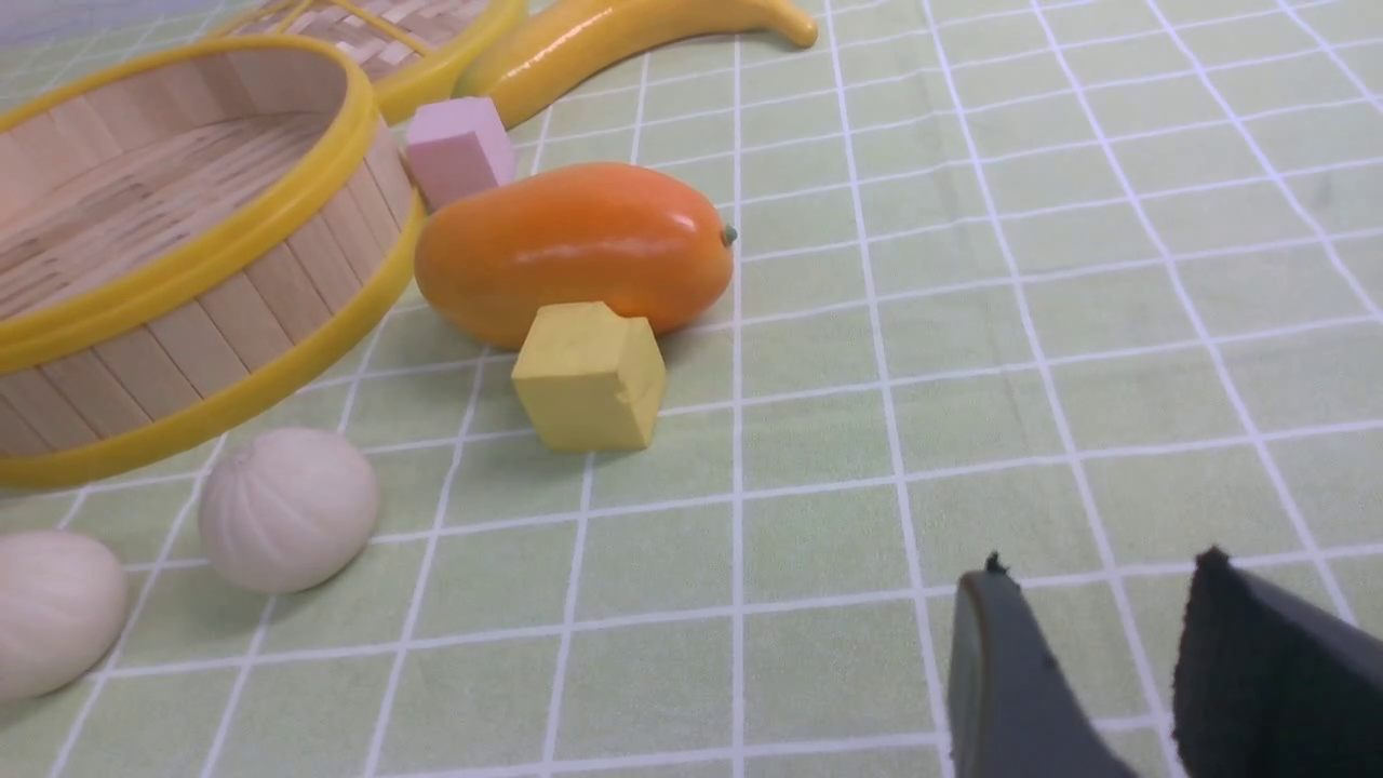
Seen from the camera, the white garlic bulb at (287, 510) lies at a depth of 28.3 cm.
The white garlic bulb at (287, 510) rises 4.0 cm from the tabletop.
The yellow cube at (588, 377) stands 3.6 cm high.
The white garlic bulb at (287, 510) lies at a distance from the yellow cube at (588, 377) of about 9.4 cm.
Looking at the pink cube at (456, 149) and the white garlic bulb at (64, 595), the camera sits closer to the white garlic bulb.
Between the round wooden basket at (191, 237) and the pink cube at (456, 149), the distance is 11.6 cm.
